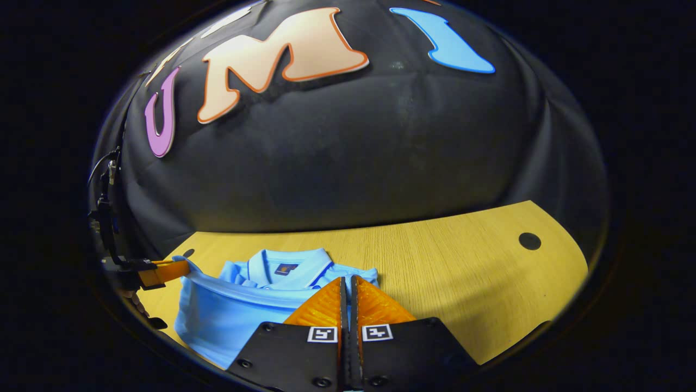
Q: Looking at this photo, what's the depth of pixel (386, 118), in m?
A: ~0.242 meters.
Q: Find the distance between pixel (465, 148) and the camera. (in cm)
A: ~25.3 centimeters.
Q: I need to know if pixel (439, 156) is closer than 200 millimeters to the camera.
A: Nope.
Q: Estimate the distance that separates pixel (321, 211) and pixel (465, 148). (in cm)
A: ~31.4 centimeters.
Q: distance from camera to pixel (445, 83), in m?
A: ~0.193 meters.
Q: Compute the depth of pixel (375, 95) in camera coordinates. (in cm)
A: ~22.2 centimeters.
